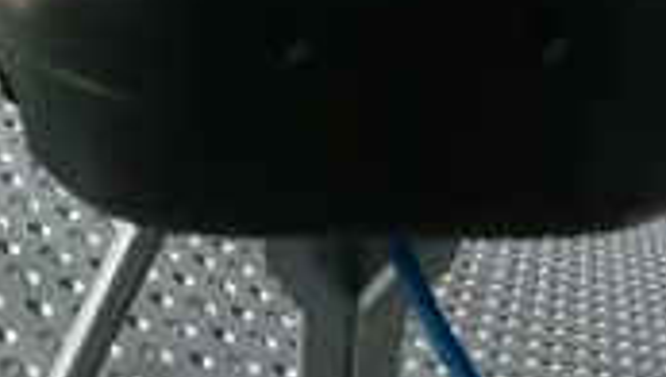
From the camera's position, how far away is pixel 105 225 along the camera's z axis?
351 millimetres

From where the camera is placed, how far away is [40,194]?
348 millimetres

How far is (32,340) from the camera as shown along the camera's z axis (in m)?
0.270

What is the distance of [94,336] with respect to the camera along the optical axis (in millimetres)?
201

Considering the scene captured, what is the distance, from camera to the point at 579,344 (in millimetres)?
466

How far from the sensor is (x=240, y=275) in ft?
1.197

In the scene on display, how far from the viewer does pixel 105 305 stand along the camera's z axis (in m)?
0.199
